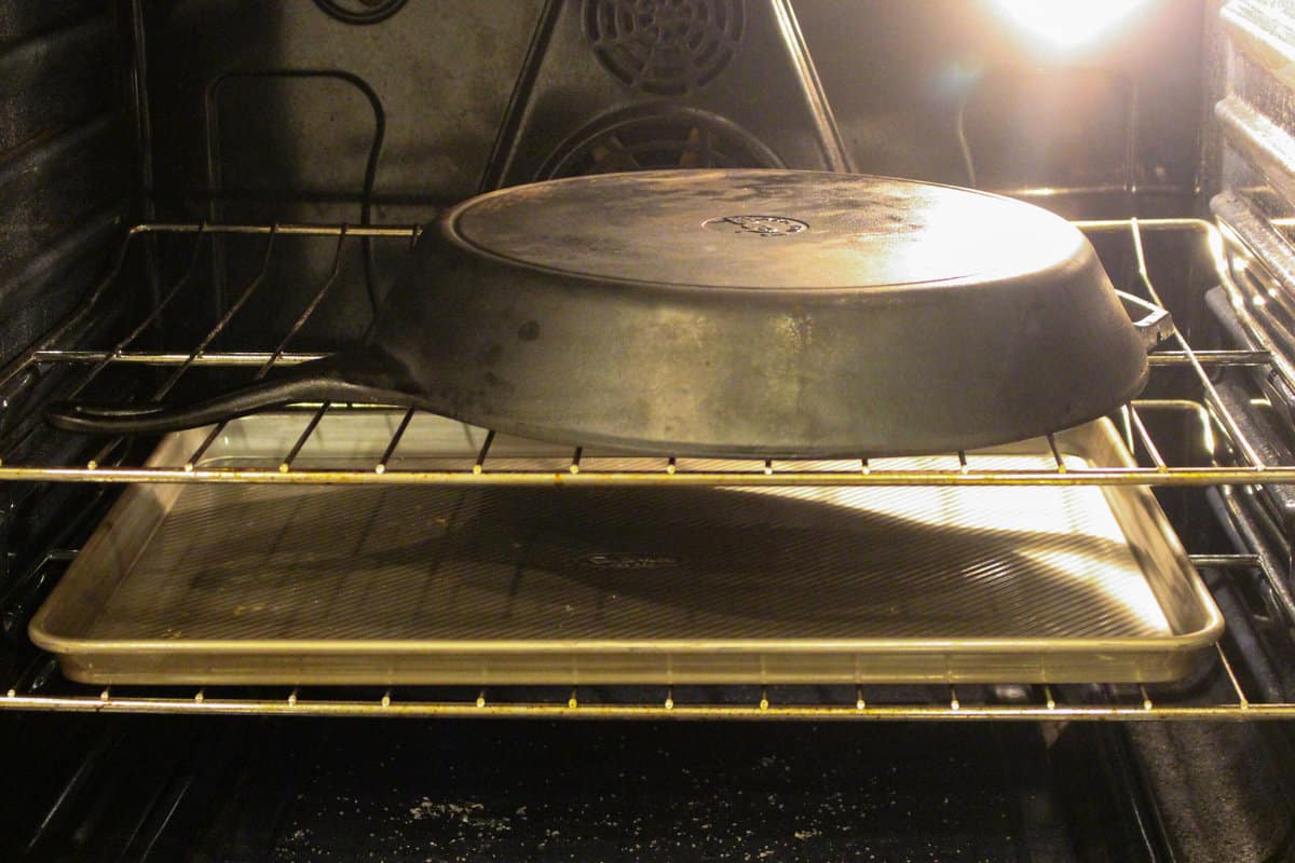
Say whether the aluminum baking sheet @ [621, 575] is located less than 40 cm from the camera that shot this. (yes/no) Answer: no
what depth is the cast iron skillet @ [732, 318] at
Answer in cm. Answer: 79.6 cm
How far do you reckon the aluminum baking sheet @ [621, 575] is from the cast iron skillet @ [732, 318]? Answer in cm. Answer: 17.6 cm
